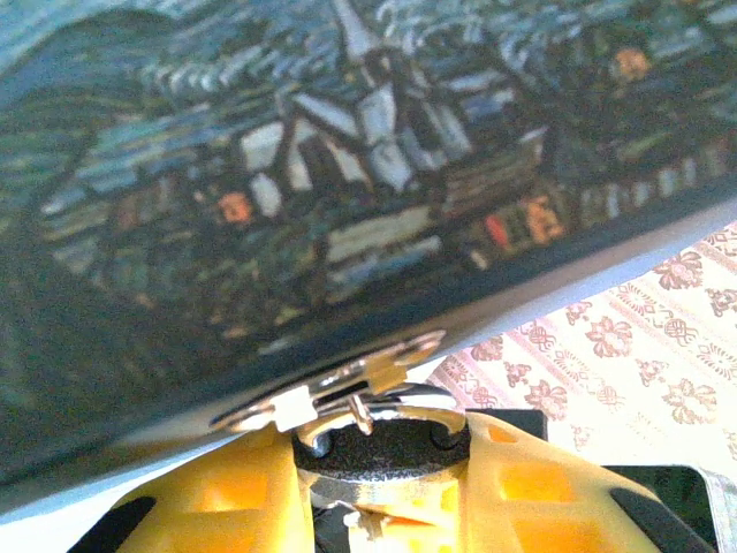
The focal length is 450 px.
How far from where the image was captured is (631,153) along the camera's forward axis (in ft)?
0.203

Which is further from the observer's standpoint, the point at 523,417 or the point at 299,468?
the point at 523,417

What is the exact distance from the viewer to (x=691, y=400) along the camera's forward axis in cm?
63.2

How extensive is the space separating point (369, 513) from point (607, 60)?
0.131 m

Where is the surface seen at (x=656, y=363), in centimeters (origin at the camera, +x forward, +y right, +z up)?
(65.9, 42.2, -12.8)

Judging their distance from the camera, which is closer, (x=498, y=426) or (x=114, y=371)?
(x=114, y=371)

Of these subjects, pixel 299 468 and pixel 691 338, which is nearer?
pixel 299 468

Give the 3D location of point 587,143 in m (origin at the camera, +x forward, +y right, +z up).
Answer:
(0.062, 0.030, 0.019)

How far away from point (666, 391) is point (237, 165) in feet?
2.494

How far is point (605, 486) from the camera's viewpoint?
0.209 feet

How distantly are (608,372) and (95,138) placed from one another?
759mm

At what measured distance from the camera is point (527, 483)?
0.229 feet

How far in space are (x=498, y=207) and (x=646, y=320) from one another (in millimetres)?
737

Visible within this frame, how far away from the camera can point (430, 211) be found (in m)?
0.059

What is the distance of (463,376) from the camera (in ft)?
2.558

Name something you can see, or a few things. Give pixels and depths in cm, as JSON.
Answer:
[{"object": "hasp", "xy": [347, 391], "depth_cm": 7.3}]

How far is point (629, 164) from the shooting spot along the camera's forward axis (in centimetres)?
6.2

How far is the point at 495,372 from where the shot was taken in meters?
0.757
